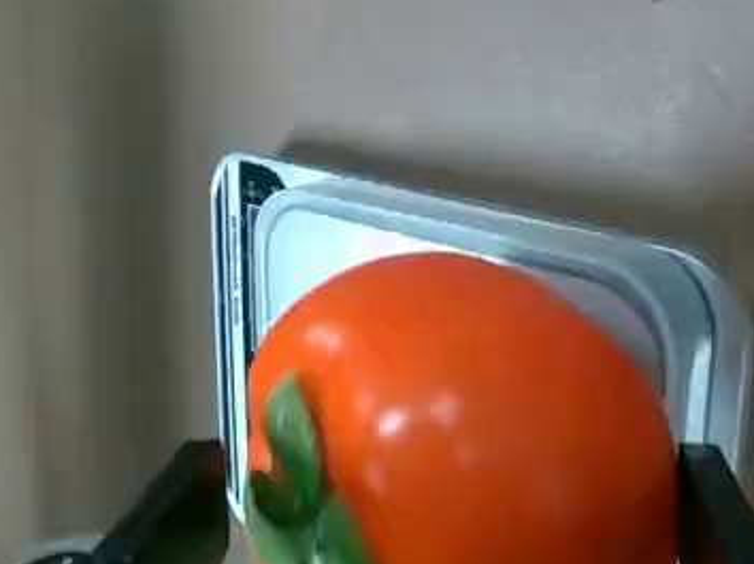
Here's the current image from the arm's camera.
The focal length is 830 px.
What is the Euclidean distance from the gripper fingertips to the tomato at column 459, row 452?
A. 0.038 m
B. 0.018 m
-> A.
